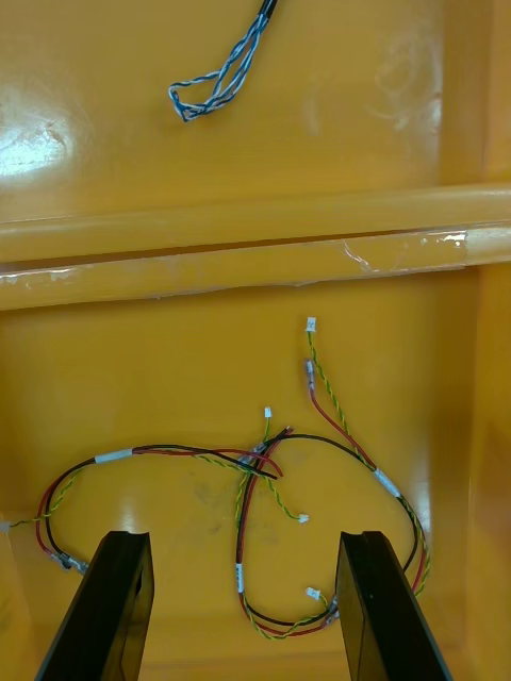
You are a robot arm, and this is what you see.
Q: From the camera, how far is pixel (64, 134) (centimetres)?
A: ~21.4 centimeters
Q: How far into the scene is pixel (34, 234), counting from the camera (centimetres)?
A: ~16.5 centimeters
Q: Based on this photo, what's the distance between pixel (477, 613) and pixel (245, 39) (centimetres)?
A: ~37.2 centimeters
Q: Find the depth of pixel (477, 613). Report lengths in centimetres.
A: ~27.9 centimeters
